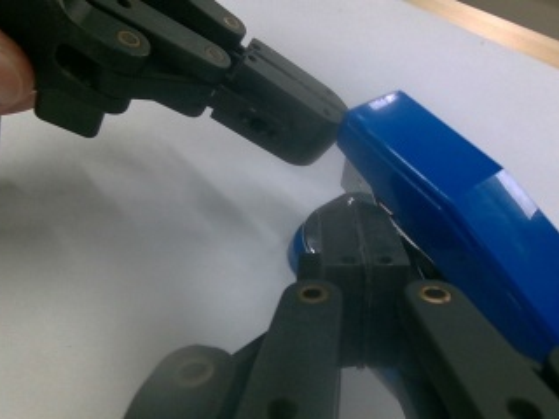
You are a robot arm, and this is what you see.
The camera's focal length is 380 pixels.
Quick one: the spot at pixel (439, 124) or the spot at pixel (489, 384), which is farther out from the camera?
the spot at pixel (439, 124)

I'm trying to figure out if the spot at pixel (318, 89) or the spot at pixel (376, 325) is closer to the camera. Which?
the spot at pixel (376, 325)

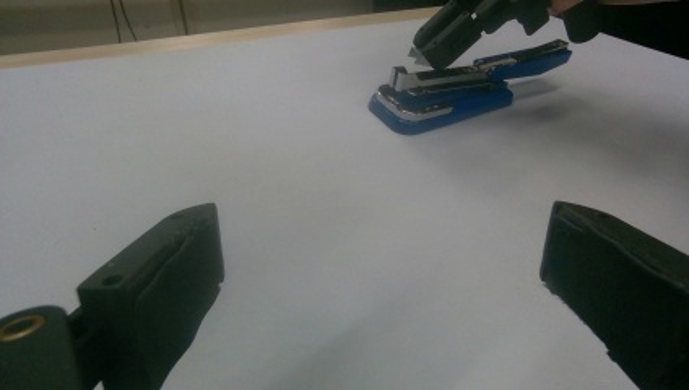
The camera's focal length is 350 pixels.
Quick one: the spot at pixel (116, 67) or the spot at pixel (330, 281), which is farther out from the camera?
the spot at pixel (116, 67)

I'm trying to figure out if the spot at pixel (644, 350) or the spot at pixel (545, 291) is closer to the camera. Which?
the spot at pixel (644, 350)

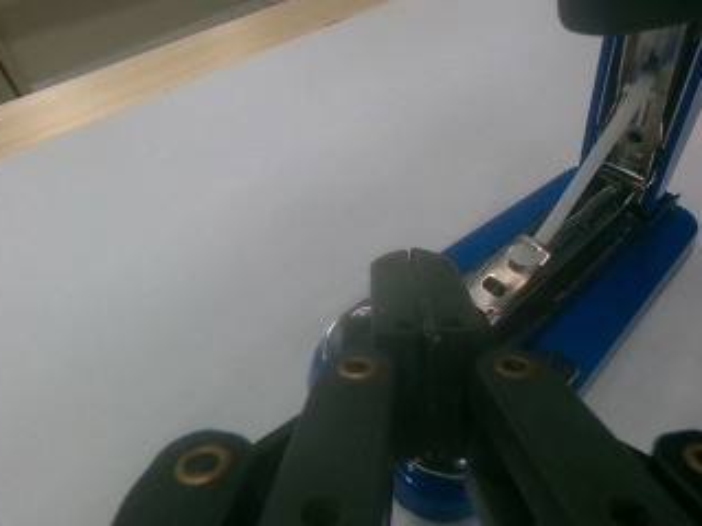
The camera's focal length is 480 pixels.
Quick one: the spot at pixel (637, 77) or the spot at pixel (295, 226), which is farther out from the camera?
the spot at pixel (295, 226)

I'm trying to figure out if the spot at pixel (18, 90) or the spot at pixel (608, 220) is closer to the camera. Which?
the spot at pixel (608, 220)

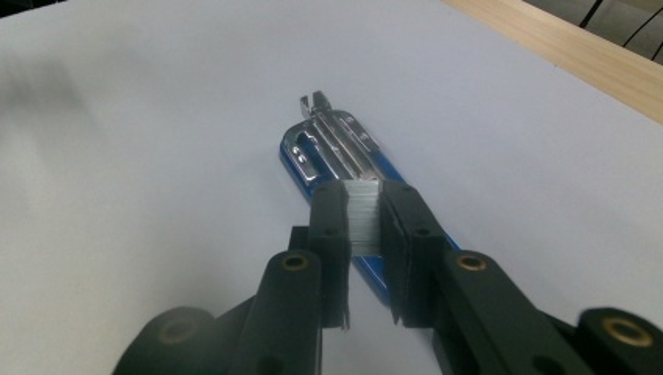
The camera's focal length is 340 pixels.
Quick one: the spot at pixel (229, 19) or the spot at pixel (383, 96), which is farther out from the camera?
the spot at pixel (229, 19)

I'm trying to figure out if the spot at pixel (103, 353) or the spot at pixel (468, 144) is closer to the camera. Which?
the spot at pixel (103, 353)

